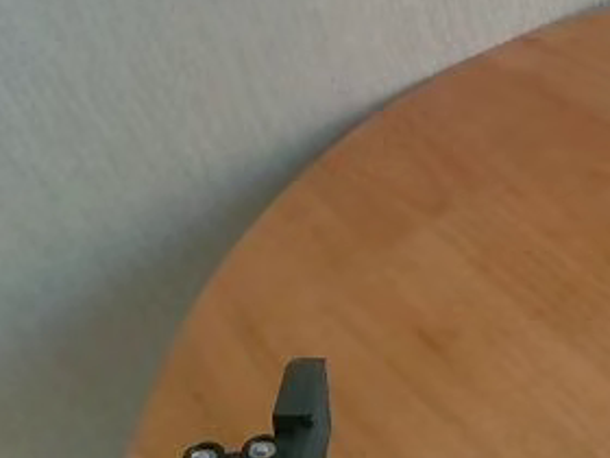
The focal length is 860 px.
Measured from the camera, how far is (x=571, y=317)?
38.7 cm

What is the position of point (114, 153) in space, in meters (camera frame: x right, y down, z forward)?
(-0.116, -0.048, 0.553)

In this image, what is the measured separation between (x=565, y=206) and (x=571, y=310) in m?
0.071

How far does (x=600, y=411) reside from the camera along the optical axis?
1.145 feet

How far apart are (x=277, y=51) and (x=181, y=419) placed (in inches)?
9.04

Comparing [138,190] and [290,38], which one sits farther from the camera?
[138,190]

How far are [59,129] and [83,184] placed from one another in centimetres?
4.1

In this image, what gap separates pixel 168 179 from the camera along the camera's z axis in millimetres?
573

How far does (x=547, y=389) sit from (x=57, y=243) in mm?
346

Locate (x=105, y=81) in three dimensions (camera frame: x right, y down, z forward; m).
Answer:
(-0.116, -0.088, 0.523)

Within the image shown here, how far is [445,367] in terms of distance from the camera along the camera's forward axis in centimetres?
39.5

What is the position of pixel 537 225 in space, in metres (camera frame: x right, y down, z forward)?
(0.121, -0.001, 0.436)

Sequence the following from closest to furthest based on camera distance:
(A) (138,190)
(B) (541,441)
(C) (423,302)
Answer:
(B) (541,441) → (C) (423,302) → (A) (138,190)

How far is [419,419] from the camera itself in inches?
14.97

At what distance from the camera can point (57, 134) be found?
0.537 metres

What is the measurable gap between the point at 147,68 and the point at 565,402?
312 millimetres

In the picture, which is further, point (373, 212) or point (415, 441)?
point (373, 212)

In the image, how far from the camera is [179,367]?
458 mm

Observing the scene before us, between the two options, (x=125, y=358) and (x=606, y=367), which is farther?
(x=125, y=358)

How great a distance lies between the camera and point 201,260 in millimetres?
619

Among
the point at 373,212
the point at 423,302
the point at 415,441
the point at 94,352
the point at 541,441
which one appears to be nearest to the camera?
the point at 541,441

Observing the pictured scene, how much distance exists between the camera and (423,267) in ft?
1.462

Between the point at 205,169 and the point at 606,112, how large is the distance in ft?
0.850
